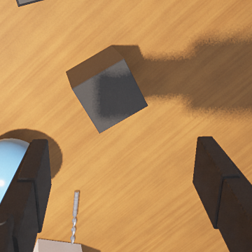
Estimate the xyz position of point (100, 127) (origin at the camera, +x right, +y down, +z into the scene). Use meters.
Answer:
(-0.019, 0.001, 0.254)

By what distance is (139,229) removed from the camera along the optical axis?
36.6cm

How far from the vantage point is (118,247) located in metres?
0.369

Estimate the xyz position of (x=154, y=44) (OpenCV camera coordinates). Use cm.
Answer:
(2.3, -6.6, 28.1)

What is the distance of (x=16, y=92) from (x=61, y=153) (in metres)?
0.068

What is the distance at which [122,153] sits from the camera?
31.9 centimetres

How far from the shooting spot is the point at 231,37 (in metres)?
0.297

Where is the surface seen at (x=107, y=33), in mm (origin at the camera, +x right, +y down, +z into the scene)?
(-14, -71, 268)

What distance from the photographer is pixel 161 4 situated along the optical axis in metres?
0.269

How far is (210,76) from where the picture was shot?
0.308 meters

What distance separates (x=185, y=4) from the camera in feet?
0.898

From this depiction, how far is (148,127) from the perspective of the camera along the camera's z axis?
0.314 m

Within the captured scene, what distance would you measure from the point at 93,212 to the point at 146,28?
182mm

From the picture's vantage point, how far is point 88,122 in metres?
0.296
